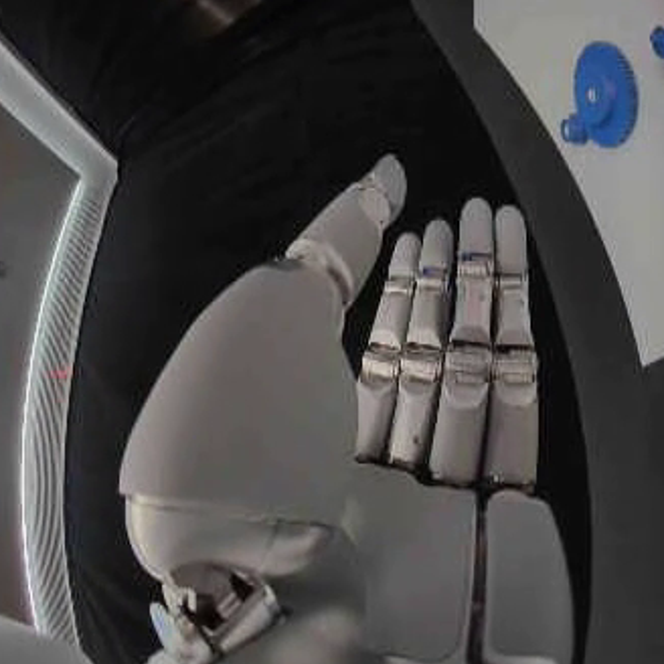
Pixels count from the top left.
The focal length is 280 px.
How far into the scene is point (124,201), counting from the camera? (in cm) Reply in plain English. Point (124,201) has a depth from the camera of 120.1cm.
How far into the scene is point (302,88), counting from the camera? (in cm) Reply in plain English. Point (302,88) has a depth from the camera of 88.1cm.
How far into the scene is point (573,292), counting from the camera? (in cm) Reply in plain English. Point (573,292) has a depth from the camera of 24.0cm.
How far into the scene is point (112,264), counting from the camera? (in cm) Reply in plain English. Point (112,264) has a depth from the camera of 111.2cm.
How far into the scene is point (142,395), counting from the camera? (in cm) Reply in plain English. Point (142,395) has a depth from the camera of 84.5cm.
How far into the scene is point (401,108), counting from the camera? (in cm) Reply in plain English. Point (401,108) has a depth from the camera of 72.4cm.
